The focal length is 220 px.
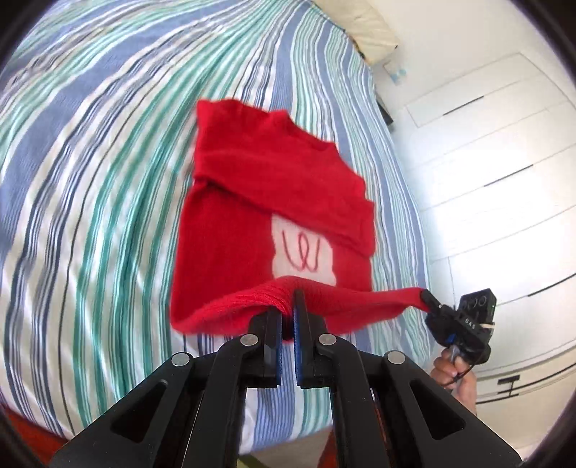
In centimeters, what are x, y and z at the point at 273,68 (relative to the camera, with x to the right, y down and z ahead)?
(-2.7, -42.8, 44.5)

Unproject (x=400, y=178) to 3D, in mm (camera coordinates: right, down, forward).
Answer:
(472, -239, 787)

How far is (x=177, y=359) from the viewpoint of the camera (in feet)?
0.20

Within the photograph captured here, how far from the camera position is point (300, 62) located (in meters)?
0.62

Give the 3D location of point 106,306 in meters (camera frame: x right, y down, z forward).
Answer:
(-0.149, 0.058, 0.135)

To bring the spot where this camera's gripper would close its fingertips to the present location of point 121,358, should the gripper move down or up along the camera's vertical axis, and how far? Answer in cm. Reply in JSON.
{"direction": "down", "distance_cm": 6.6}

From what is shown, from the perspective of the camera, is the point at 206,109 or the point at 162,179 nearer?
the point at 162,179

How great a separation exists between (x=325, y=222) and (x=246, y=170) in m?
0.15

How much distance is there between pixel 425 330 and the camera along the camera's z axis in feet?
1.78

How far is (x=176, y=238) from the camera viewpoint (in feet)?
0.66

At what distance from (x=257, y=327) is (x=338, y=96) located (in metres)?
0.86

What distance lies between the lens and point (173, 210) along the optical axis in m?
0.20

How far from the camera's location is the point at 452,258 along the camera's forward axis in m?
1.15

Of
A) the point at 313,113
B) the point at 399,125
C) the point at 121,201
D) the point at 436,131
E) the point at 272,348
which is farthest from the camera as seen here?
the point at 399,125

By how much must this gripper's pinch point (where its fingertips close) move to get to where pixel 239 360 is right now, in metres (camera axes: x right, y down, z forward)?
(-0.015, 0.006, -0.066)

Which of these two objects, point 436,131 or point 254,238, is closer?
point 254,238

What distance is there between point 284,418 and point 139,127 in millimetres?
386

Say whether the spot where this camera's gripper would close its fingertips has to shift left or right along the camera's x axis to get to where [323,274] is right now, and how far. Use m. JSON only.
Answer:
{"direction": "right", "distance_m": 0.057}

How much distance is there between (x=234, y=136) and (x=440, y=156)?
5.839 feet

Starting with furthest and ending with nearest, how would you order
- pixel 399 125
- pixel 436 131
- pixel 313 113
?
pixel 399 125 > pixel 436 131 > pixel 313 113

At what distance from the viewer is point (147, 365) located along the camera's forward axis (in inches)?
5.51

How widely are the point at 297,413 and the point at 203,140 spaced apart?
0.36 m

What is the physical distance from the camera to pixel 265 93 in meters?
0.38

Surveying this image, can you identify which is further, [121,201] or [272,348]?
[121,201]

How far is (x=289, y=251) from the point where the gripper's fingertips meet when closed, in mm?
157

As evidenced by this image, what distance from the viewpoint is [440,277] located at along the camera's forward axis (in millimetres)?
1182

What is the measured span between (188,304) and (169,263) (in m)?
0.04
